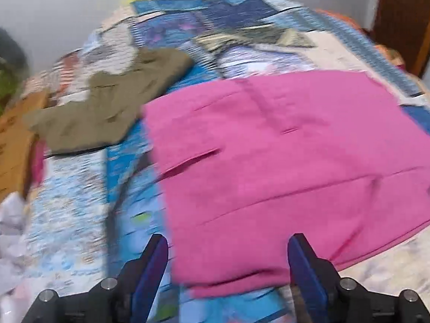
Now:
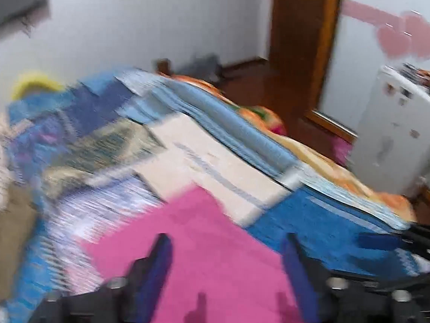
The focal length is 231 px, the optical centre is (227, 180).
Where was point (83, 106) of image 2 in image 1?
[220, 11]
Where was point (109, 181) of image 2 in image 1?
[272, 50]
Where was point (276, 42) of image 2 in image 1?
[383, 18]
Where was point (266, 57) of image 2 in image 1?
[371, 29]
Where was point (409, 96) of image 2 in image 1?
out of view
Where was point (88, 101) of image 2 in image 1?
[224, 8]
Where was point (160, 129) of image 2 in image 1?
[307, 35]
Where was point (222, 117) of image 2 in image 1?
[360, 43]
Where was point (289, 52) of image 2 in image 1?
[395, 30]
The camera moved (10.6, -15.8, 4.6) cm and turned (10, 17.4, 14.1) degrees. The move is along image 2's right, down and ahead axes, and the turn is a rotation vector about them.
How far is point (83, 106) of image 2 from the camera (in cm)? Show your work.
Same point in image 1: (220, 11)
Lens distortion: too large to triangulate
Depth ~ 54.5 cm
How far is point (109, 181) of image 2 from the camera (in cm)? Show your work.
Same point in image 1: (272, 50)
Lens distortion: too large to triangulate
Depth ~ 33.0 cm
